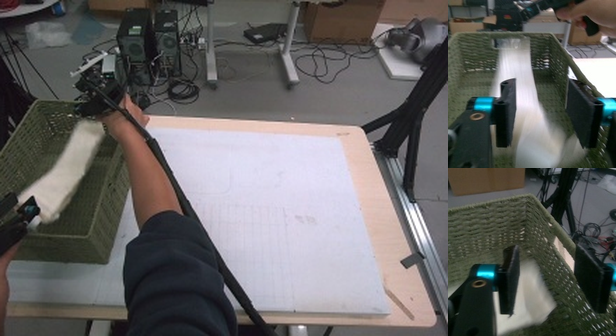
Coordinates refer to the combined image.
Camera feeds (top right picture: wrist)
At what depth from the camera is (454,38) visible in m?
0.368

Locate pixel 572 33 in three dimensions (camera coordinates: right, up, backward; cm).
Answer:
(63.1, 78.6, -236.3)

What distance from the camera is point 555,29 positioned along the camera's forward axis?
79.17 inches

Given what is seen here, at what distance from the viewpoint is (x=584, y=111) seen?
0.083 meters

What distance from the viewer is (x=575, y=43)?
247.5 centimetres

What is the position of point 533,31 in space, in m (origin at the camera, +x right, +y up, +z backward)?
(0.020, 0.687, -1.969)

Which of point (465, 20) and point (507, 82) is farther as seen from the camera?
point (465, 20)

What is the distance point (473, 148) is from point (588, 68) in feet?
1.750

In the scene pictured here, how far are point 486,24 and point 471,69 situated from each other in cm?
216.6

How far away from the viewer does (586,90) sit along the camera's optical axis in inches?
3.56

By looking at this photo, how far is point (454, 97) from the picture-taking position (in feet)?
1.112

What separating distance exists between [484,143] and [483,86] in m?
0.362

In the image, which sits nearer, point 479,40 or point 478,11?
point 479,40

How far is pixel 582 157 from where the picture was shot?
25.6cm

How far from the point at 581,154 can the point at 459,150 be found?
10.17 inches

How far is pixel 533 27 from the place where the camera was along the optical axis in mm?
1938

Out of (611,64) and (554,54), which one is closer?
(554,54)
